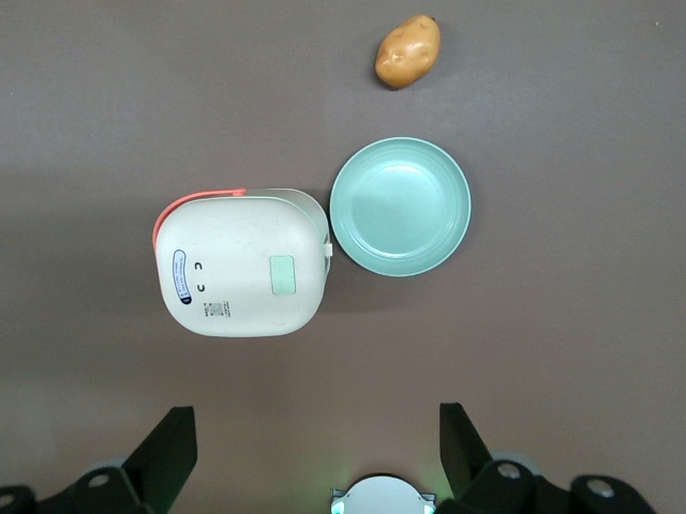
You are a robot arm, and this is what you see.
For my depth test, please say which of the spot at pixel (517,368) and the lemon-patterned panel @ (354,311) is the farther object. not visible
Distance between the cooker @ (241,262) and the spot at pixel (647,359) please about 0.644 metres
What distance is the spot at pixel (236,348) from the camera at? about 0.687 metres
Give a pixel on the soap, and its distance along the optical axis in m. not visible
